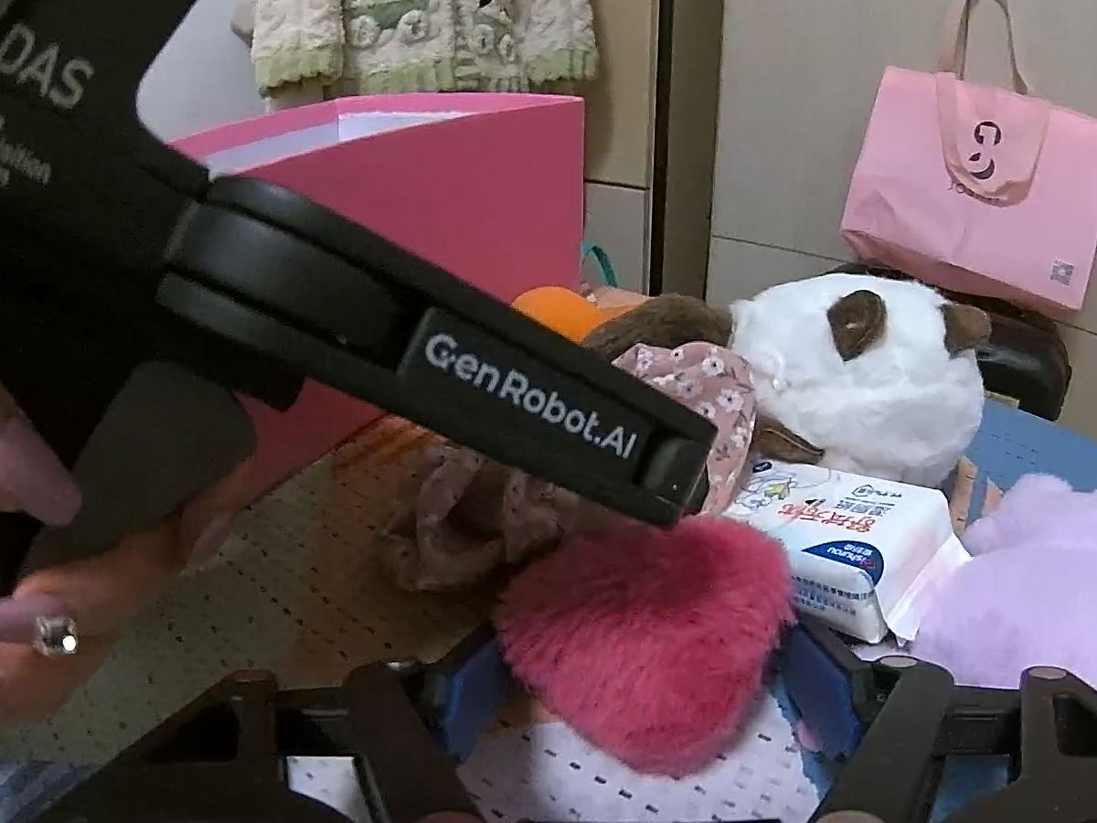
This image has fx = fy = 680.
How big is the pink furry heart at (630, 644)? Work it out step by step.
Physical size ≈ 5.4 cm
Endpoints: (585, 736), (694, 517)
Size in pixels = √((694 - 585)² + (736 - 517)²) = 245 px
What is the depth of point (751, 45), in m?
0.830
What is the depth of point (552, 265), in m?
0.327
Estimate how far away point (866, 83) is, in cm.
79.0
